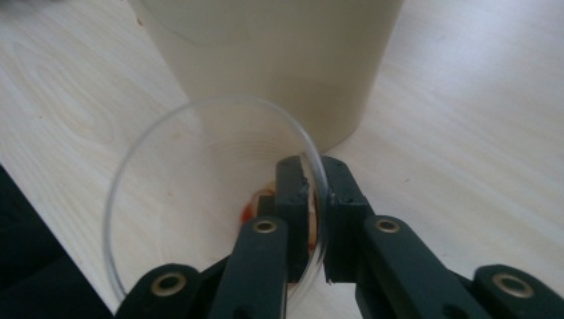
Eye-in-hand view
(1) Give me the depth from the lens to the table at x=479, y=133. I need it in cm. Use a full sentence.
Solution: The distance from the camera to the table at x=479, y=133 is 23.2 cm.
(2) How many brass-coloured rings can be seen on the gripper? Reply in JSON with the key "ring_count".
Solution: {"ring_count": 4}
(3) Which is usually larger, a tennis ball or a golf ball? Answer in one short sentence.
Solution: A tennis ball is larger than a golf ball.
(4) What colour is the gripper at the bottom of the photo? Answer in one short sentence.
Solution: The gripper is black.
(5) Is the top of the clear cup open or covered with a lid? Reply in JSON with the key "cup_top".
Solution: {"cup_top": "open"}
